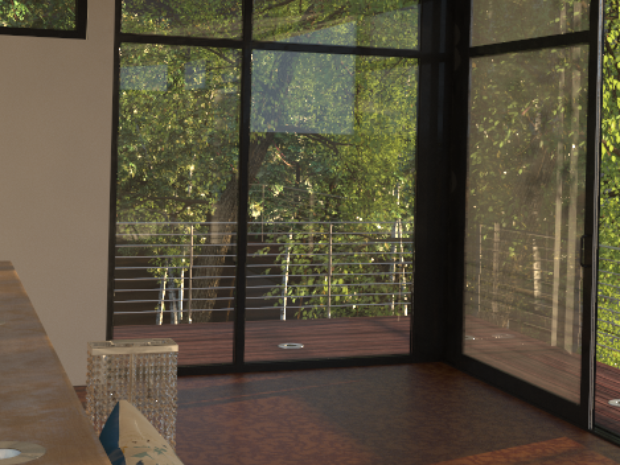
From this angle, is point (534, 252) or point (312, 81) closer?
point (534, 252)

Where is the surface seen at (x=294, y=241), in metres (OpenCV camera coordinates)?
(-0.09, 0.05, 7.36)

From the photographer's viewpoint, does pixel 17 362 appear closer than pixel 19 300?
Yes

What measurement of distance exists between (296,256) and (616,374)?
2.14 metres

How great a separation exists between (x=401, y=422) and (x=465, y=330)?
139 cm

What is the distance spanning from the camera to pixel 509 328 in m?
6.77

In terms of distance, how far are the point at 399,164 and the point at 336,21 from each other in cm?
100

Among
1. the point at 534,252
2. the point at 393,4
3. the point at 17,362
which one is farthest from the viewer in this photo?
the point at 393,4

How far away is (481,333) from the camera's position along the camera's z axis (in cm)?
713

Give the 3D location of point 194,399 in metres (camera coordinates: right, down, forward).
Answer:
(-0.62, 0.91, 6.61)

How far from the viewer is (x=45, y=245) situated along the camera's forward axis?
683 centimetres

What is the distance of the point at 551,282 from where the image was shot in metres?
6.27

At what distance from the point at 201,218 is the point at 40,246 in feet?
3.10

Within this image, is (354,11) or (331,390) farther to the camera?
(354,11)

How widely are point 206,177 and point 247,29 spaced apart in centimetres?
94

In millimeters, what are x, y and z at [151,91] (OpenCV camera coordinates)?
(-933, -839, 7026)

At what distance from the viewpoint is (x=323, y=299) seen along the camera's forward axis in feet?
24.4

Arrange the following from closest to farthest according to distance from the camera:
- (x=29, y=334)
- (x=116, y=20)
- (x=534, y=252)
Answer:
(x=29, y=334)
(x=534, y=252)
(x=116, y=20)

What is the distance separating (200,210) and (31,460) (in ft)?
17.5

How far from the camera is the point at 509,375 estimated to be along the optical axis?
6.76 meters

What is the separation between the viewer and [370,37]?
7386 mm

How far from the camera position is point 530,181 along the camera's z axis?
649 cm

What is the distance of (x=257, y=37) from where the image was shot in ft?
23.5
